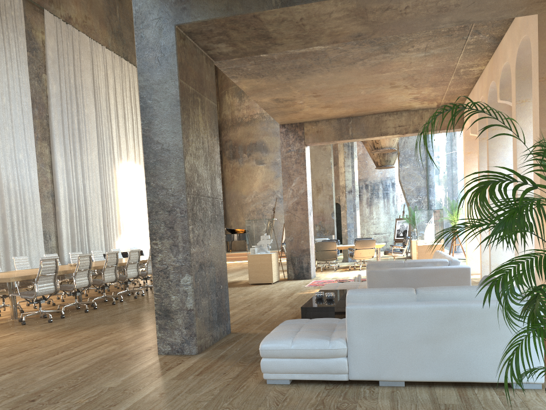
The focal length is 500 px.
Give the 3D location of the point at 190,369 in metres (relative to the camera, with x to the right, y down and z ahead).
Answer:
(-0.75, 1.49, 4.43)

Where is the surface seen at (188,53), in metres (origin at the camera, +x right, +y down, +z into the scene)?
(-0.88, -1.55, 5.44)

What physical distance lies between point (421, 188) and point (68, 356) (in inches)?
597

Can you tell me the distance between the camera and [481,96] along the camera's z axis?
9.65 meters

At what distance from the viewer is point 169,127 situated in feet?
16.9

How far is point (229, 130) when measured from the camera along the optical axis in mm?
27797

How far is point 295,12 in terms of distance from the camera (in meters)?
5.06

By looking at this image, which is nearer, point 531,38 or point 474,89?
point 531,38

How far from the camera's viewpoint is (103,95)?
778 inches

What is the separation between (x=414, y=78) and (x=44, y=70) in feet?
40.4

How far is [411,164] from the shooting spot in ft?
60.2

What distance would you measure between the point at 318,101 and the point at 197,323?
6838 mm

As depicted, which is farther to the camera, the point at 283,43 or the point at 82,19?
the point at 82,19

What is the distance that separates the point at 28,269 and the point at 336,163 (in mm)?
18880

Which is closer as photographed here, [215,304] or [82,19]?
[215,304]

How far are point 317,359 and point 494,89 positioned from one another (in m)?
6.90

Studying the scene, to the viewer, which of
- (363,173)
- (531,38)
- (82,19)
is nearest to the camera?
(531,38)

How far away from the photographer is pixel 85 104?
60.7 ft

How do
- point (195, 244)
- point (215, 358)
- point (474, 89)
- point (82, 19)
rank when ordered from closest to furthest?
1. point (215, 358)
2. point (195, 244)
3. point (474, 89)
4. point (82, 19)

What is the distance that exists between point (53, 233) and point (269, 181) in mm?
12772

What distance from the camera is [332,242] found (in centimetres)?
1449

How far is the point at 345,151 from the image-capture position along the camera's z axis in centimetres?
1852

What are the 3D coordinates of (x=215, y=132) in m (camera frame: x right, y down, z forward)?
(-0.68, -0.84, 6.08)
